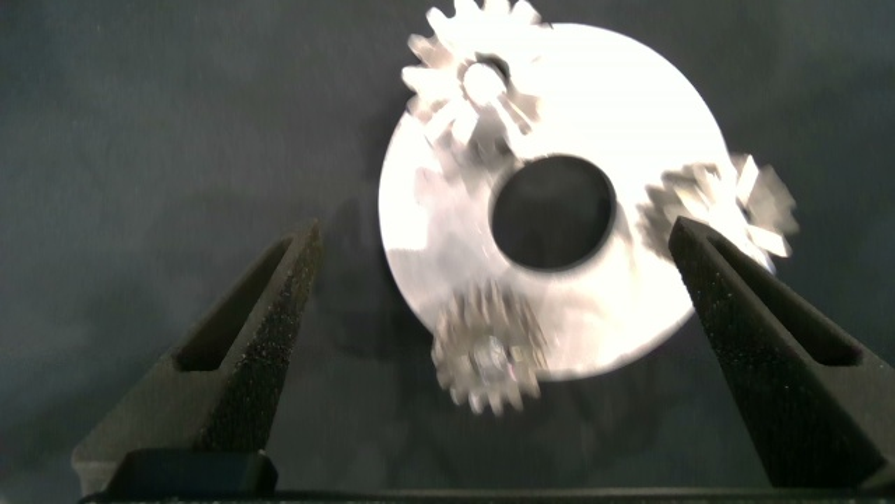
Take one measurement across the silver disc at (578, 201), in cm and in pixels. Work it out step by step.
Actual size ≈ 13.6 cm
Opposite edges: (409, 303), (714, 120)
Apparent size = √((714 - 409)² + (303 - 120)²) = 356 px
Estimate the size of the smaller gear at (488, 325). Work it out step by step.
Actual size ≈ 4.7 cm
Opposite edges: (488, 283), (488, 403)
Apparent size = 403 - 283 = 120 px
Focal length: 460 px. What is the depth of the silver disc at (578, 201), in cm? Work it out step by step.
Distance = focal length × actual size / apparent size = 460 × 13.6 / 356 = 17.6 cm
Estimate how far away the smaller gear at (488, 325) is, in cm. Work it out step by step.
Distance = focal length × actual size / apparent size = 460 × 4.7 / 120 = 18.0 cm
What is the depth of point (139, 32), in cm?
17.4
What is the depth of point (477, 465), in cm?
21.3
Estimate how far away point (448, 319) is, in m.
0.18
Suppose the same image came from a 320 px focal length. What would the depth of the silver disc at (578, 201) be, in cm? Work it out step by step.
Distance = focal length × actual size / apparent size = 320 × 13.6 / 356 = 12.2 cm
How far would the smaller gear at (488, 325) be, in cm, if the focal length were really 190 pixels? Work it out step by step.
Distance = focal length × actual size / apparent size = 190 × 4.7 / 120 = 7.4 cm
